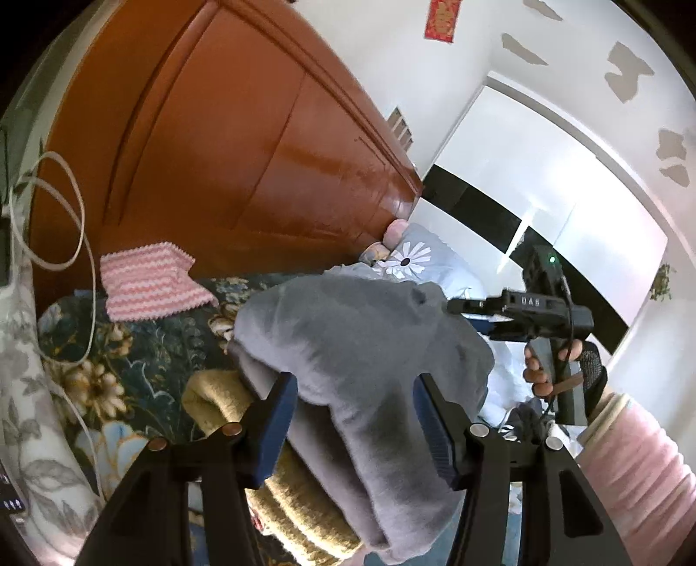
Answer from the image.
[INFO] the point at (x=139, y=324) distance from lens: 30.3 cm
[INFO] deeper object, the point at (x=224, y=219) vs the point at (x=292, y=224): The point at (x=292, y=224)
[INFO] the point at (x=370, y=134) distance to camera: 73.5 cm
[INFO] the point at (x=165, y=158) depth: 27.9 cm
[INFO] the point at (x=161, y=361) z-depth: 28.6 cm
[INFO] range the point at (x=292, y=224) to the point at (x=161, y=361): 49.5 cm
